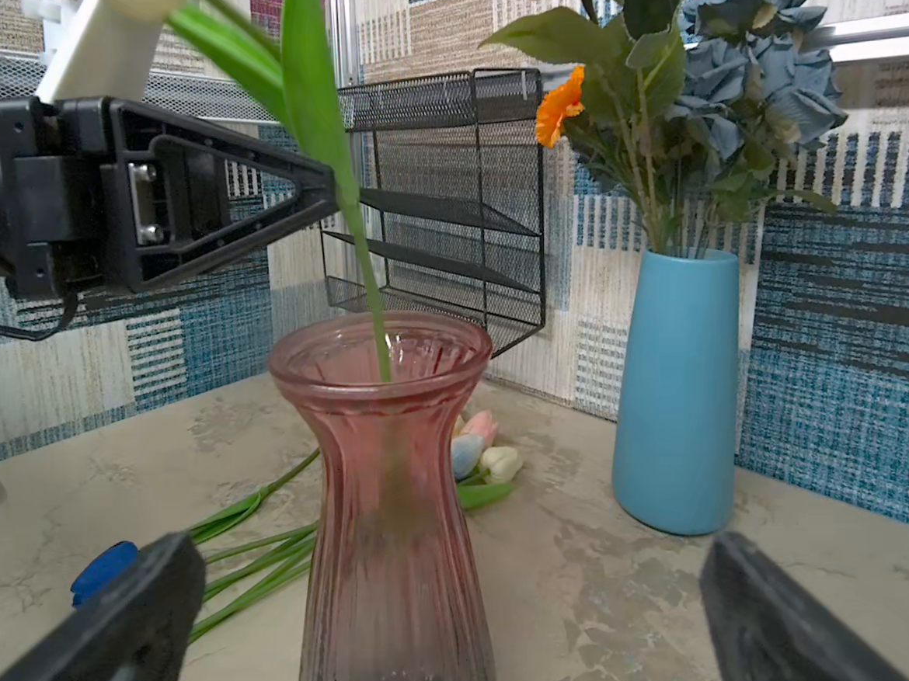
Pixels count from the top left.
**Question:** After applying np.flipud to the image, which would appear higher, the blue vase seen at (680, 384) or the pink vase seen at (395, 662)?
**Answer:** the pink vase

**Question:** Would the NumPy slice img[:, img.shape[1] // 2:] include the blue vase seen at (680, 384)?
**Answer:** yes

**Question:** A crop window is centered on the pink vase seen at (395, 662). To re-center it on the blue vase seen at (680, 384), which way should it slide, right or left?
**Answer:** right

